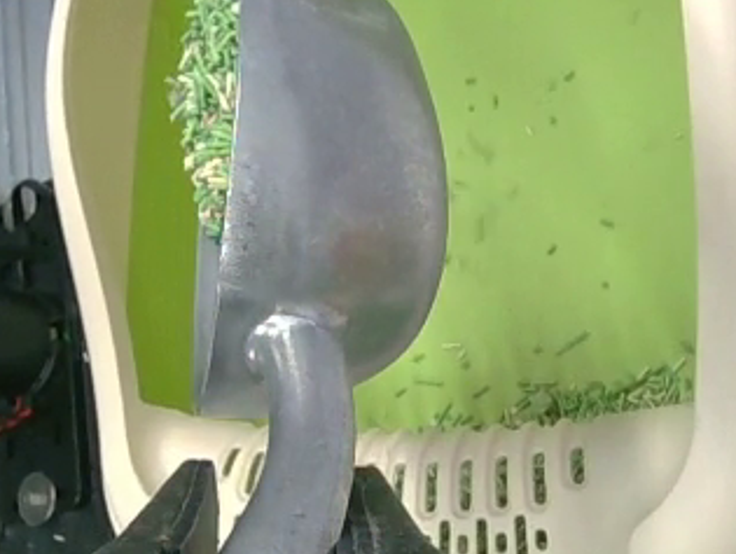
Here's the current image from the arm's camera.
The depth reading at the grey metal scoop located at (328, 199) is 14.5 centimetres.
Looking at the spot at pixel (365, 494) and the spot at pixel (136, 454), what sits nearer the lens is the spot at pixel (365, 494).
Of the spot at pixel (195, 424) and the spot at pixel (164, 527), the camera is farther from the spot at pixel (195, 424).
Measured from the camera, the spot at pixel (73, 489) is 49.0 centimetres away.
